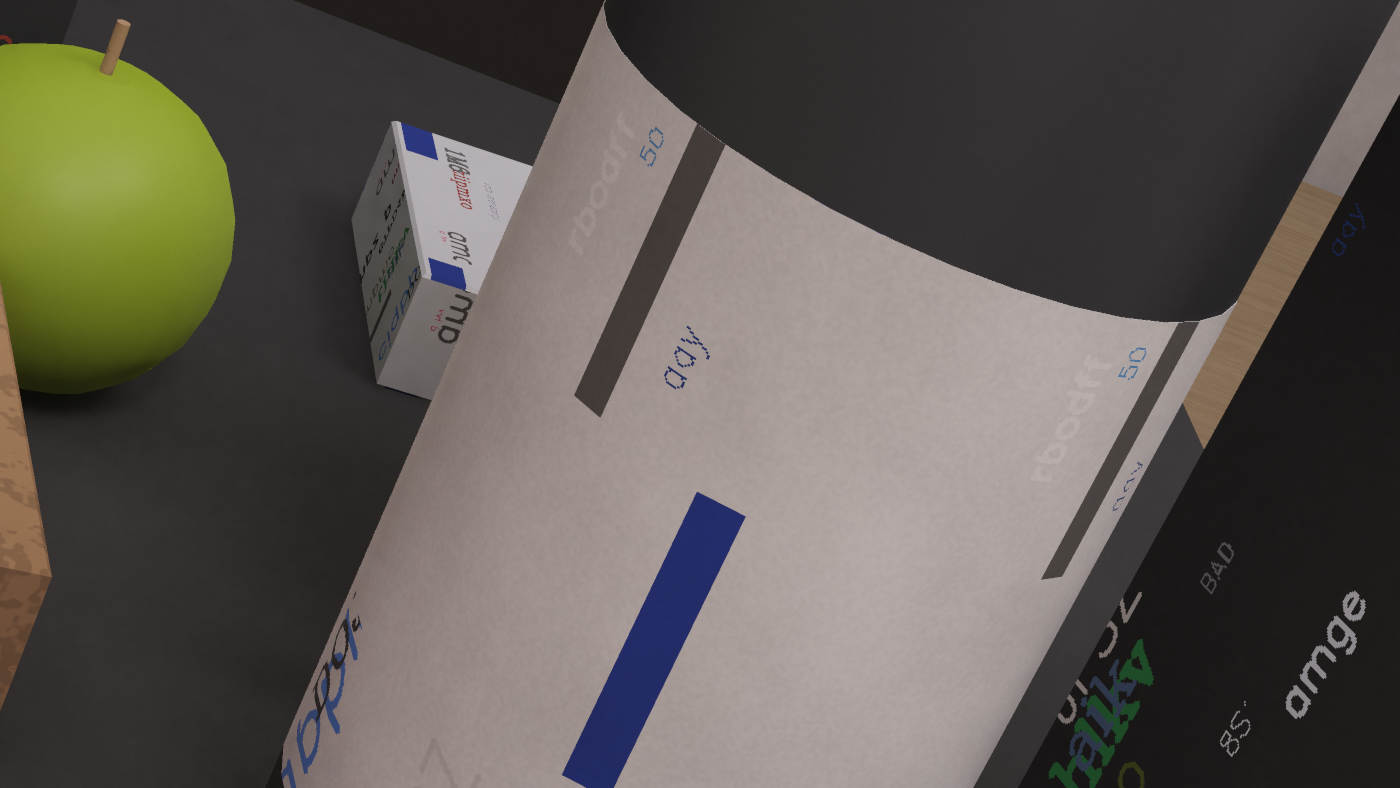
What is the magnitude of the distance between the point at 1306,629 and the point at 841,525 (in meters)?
0.087

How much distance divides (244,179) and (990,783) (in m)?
0.232

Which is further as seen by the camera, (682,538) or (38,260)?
(38,260)

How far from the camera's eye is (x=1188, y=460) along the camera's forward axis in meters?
0.790

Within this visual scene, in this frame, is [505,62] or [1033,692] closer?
[1033,692]

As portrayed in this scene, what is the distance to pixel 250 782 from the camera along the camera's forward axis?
477 millimetres

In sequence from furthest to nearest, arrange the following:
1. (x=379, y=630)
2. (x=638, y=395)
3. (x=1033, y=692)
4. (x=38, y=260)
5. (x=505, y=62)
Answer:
1. (x=505, y=62)
2. (x=1033, y=692)
3. (x=38, y=260)
4. (x=379, y=630)
5. (x=638, y=395)

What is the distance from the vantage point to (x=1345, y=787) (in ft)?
1.300

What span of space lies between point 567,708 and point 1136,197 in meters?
0.093

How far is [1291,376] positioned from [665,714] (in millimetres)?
109

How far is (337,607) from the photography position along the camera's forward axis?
53.7cm

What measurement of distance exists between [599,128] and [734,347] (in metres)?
0.033

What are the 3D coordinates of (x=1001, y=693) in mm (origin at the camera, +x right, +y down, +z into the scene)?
(38, 38, 380)

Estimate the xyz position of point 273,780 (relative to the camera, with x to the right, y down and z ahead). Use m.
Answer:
(-0.059, 0.053, 0.413)

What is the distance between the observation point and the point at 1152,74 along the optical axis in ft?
1.086

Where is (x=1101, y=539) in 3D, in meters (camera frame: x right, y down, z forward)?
(0.051, 0.018, 0.378)

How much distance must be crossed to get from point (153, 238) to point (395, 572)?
16.5cm

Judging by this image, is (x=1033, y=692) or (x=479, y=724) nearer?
(x=479, y=724)

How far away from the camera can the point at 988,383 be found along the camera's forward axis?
1.134ft

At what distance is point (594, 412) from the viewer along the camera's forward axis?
1.172 feet

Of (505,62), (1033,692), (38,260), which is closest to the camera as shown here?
(38,260)

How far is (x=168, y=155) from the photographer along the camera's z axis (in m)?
0.537

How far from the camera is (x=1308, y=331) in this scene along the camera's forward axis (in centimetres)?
41.4
